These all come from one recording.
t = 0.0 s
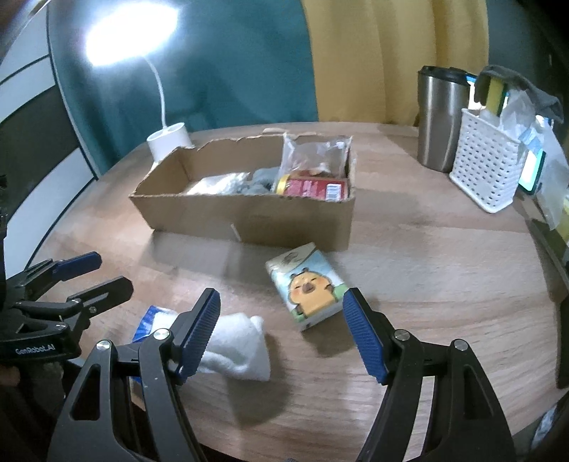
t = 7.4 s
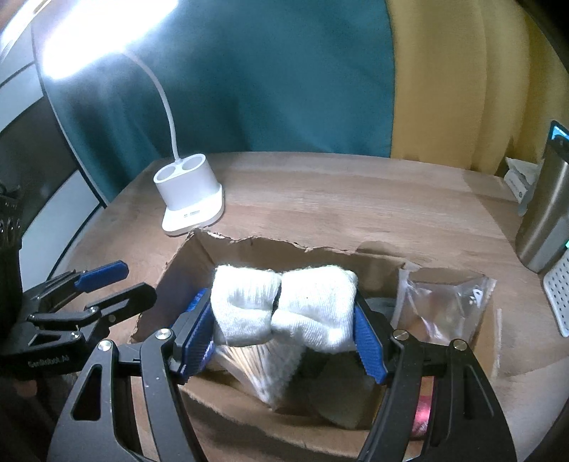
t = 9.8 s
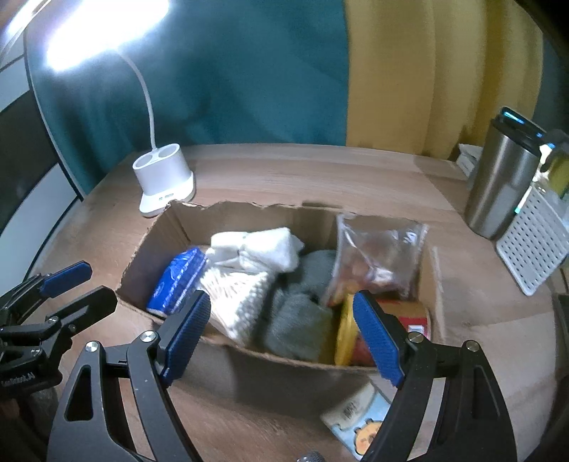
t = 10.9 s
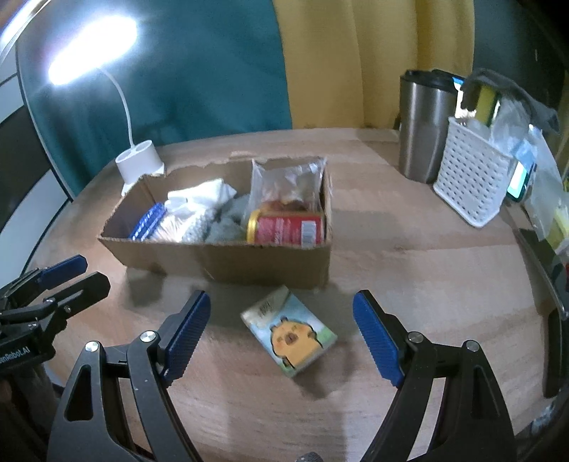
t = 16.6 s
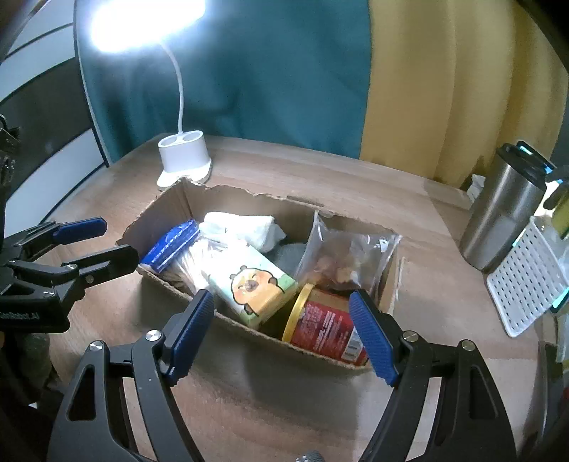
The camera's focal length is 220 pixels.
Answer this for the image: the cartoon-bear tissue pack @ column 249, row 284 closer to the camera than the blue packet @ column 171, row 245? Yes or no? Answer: Yes.
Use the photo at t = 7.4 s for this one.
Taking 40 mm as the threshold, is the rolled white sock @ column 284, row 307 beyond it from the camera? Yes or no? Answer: Yes.
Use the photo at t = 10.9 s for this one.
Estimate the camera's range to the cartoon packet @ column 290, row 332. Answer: 149 mm.
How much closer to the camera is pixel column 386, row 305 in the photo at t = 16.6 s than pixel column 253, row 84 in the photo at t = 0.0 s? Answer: 283 mm.
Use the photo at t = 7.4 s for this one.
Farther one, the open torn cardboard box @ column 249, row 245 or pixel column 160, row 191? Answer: Pixel column 160, row 191.
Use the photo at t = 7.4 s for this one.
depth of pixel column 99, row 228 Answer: 373 mm.
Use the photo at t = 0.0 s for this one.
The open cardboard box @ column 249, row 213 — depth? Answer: 189 mm.
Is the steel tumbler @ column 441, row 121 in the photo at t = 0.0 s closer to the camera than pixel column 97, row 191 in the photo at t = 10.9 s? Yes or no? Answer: Yes.
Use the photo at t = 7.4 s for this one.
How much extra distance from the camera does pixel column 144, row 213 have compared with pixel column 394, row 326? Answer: 241 mm.
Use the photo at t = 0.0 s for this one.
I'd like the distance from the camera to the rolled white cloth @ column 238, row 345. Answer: 127 mm.
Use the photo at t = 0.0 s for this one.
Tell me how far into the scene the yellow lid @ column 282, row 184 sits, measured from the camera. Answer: 192 mm.
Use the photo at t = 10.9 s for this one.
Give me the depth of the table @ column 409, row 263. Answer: 197 mm.
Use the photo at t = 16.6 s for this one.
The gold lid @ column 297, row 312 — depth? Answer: 140 mm.
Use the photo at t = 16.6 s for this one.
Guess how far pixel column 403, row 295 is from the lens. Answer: 203 mm.
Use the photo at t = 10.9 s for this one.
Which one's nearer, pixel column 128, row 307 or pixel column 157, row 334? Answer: Pixel column 157, row 334.
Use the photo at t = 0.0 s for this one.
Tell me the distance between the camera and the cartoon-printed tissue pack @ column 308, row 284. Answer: 160 mm.
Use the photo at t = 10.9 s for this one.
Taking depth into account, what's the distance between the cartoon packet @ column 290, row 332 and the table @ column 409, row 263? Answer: 141 mm.
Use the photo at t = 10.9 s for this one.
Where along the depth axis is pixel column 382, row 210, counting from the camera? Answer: 253 mm.
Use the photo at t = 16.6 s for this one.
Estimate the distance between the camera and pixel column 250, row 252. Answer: 172 mm.
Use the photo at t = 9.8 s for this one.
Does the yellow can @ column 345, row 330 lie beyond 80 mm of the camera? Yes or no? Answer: Yes.
